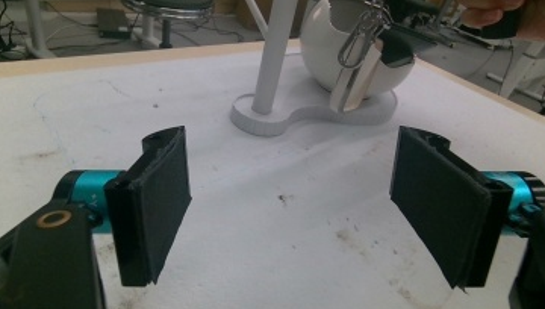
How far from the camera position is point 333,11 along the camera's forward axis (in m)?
0.378

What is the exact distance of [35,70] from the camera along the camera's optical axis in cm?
31.9

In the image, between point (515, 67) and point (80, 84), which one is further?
point (515, 67)

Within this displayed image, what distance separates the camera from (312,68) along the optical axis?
0.383 metres

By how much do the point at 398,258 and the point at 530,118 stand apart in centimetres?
45.6

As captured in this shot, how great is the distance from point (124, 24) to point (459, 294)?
225.6 centimetres

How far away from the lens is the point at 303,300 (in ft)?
0.625

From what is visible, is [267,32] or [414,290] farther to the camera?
[267,32]

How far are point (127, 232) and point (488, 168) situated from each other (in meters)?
0.397

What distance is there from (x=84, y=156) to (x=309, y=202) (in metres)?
0.174

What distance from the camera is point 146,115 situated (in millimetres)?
298

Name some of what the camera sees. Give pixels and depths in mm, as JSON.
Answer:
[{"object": "white ball-shaped holder", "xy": [323, 47], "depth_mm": 353}]

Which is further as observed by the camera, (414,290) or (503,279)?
(503,279)

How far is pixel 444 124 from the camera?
1.410 feet

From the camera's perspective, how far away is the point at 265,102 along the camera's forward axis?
31.7 centimetres

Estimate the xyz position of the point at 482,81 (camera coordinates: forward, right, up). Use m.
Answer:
(2.763, 1.748, 0.614)

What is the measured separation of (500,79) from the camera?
2908mm

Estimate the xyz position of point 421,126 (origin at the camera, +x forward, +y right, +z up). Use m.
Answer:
(0.412, 0.185, 0.035)
